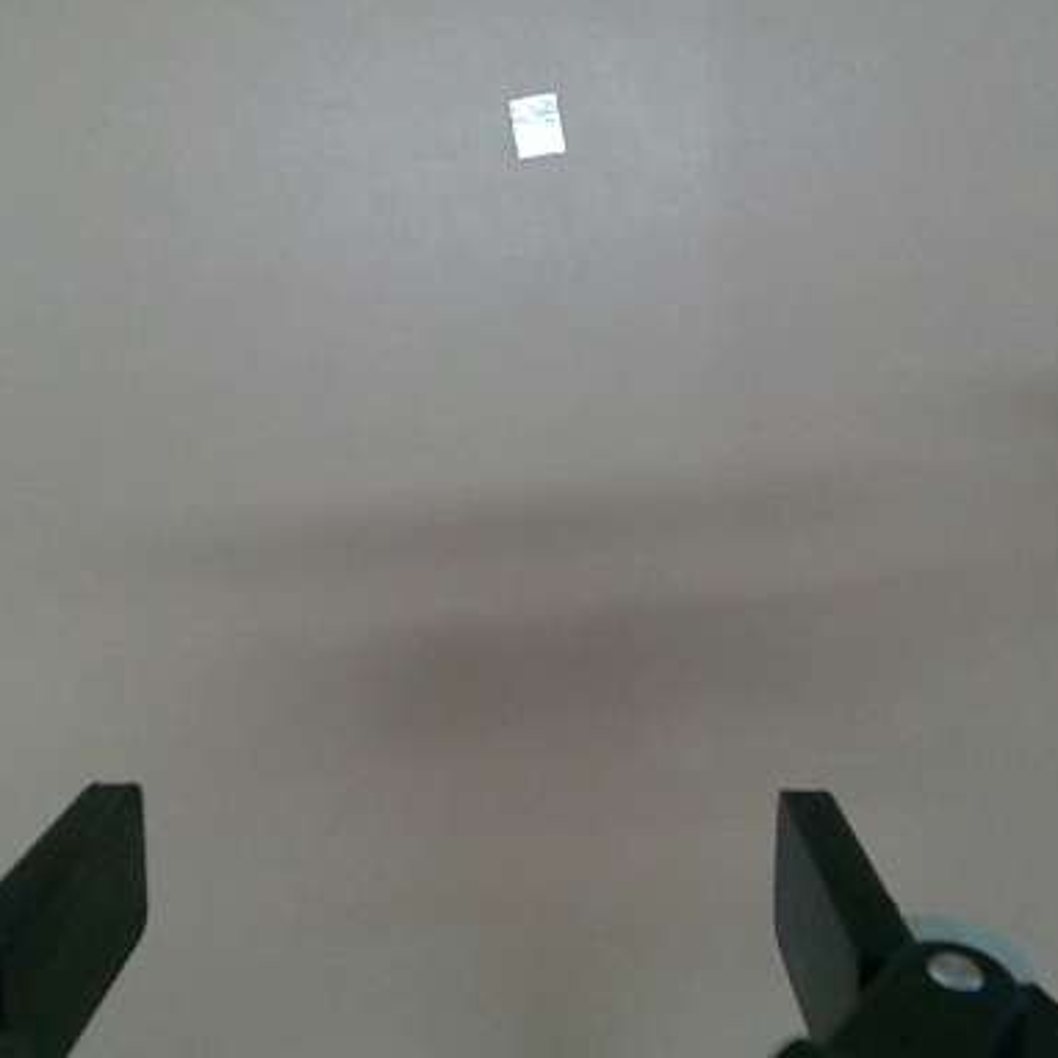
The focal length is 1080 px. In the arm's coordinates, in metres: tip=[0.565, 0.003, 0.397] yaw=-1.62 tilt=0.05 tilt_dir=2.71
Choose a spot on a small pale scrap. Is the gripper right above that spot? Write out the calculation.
Small pale scrap: at (538, 131)
Going straight down, the gripper lands at: (528, 417)
Error right in the image ≈ 0.008 m
Error up in the image ≈ 0.148 m
Image right, in the arm's axes = (cos(yaw), sin(yaw)) = (cos(-1.62), sin(-1.62)) = (-0.049, -0.999)
Image up, in the arm's axes = (-sin(yaw), cos(yaw)) = (0.999, -0.049)
Move = error right · image right + error up · image up = 0.008 · (-0.049, -0.999) + 0.148 · (0.999, -0.049) = (0.147, -0.015) m
Target = tip + move = (0.565, 0.003) + (0.147, -0.015) = (0.712, -0.012) m
Distance to move = √(0.147² + (-0.015)²) = 0.148 m
Lined up (within 0.02 m)? 0.148 ≥ 0.02, so no
